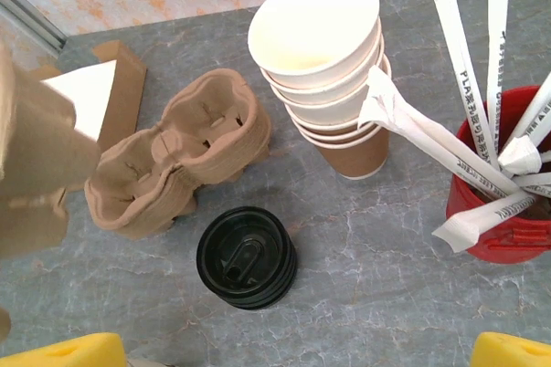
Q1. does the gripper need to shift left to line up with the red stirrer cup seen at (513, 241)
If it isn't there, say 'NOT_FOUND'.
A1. Nope.

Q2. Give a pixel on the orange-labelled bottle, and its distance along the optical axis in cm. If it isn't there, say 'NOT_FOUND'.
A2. NOT_FOUND

